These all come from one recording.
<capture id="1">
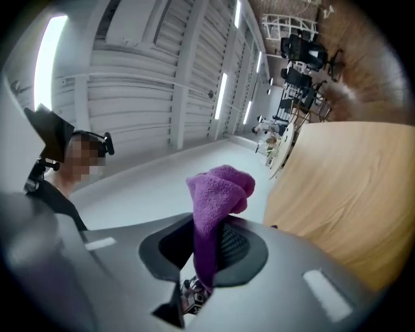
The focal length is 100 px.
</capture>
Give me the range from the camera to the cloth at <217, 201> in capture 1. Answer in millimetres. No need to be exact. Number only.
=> 82
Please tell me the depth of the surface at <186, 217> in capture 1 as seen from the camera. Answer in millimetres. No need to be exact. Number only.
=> 84
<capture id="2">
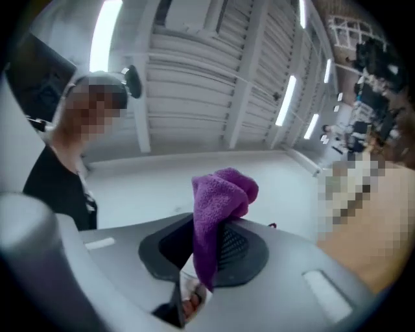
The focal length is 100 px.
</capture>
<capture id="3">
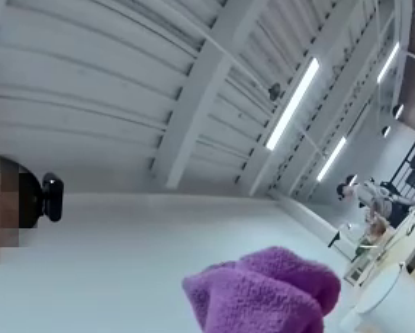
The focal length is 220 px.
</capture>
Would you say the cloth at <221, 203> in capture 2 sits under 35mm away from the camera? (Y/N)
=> N.
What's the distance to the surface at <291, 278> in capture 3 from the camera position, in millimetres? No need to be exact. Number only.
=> 83
